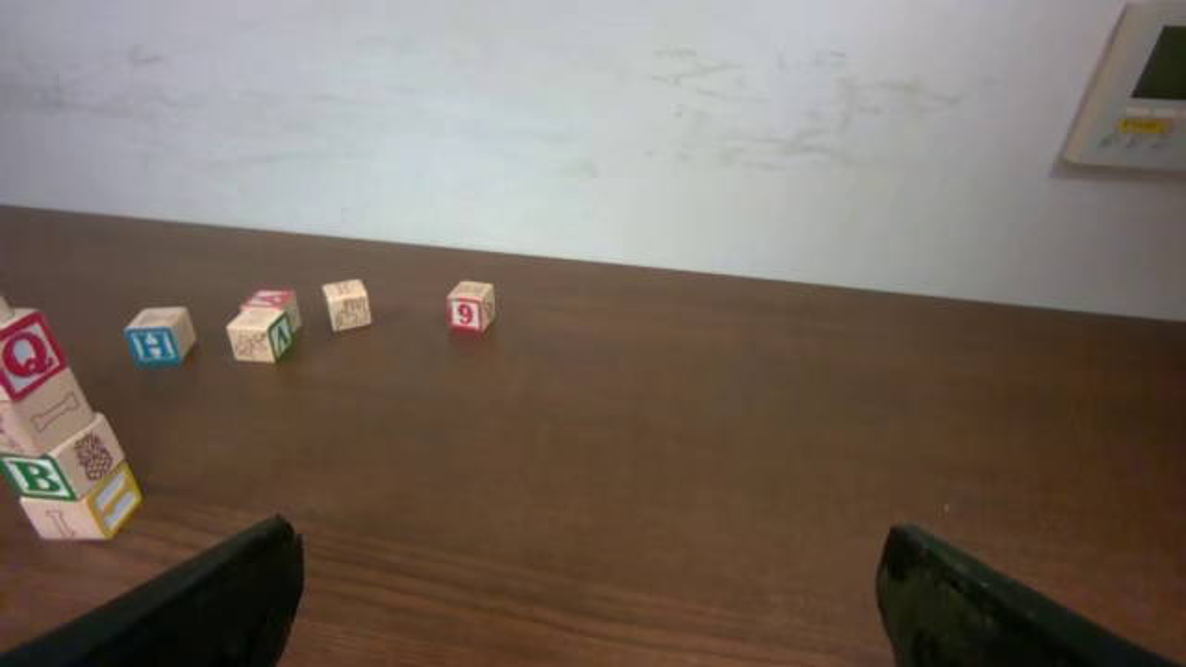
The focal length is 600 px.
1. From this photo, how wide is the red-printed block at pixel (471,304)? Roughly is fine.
Looks like 39 mm.
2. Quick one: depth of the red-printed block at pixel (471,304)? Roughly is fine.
487 mm or so.
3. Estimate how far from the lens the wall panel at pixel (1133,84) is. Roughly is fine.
Close to 480 mm.
